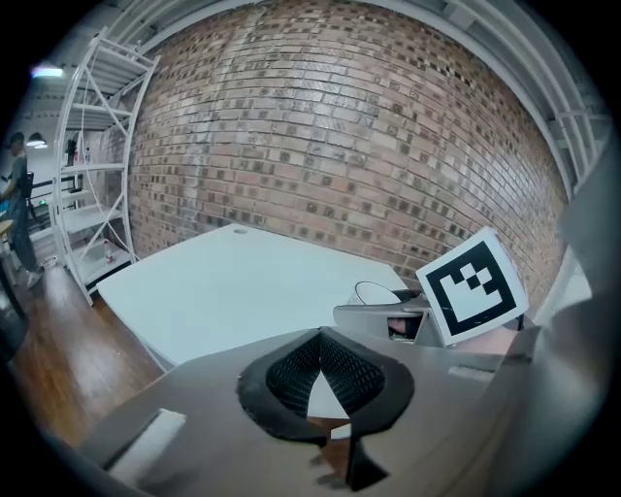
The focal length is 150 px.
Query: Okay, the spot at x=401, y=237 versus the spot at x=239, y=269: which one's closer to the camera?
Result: the spot at x=239, y=269
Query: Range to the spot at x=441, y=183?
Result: 21 inches
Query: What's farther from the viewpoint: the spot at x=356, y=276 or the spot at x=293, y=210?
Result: the spot at x=293, y=210
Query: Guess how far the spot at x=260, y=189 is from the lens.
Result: 24 inches
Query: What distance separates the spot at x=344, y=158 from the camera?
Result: 22 inches
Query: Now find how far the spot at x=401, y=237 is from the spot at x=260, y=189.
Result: 27 inches
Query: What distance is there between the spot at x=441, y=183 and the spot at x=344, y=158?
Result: 19 inches
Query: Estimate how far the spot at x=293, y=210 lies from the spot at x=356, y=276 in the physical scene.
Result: 15 inches
